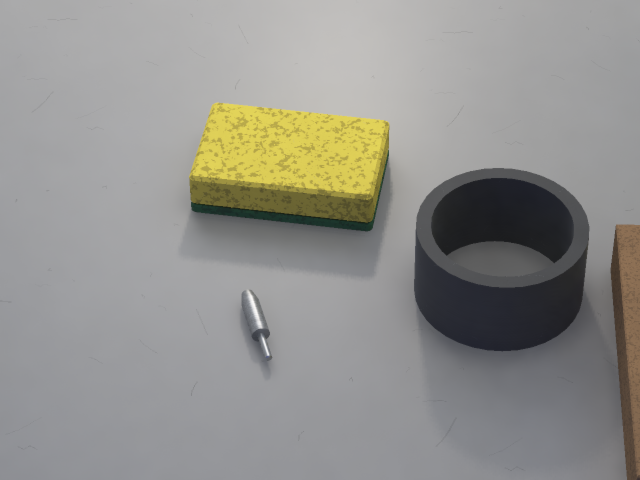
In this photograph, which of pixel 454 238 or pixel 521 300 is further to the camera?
pixel 454 238

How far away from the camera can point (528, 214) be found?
1.18m

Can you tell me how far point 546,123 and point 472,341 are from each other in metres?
0.19

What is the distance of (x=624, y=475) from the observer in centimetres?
107.3

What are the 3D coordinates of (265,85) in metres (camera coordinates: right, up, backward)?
(-0.033, 0.094, -1.294)

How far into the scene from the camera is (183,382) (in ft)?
3.68

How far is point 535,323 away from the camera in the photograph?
1124 mm

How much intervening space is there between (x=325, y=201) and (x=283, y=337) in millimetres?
90

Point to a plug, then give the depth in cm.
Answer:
(256, 321), 113.9 cm

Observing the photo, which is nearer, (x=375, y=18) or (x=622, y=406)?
(x=622, y=406)

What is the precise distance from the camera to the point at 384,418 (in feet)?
3.62

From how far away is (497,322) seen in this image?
1120mm

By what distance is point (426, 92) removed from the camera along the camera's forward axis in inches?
50.72

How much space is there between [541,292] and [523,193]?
7.7 cm

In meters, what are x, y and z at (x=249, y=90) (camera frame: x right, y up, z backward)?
(-0.043, 0.090, -1.291)

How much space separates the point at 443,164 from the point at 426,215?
10.6cm

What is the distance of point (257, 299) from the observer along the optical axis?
45.38 inches

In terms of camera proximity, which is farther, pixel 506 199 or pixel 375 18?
pixel 375 18
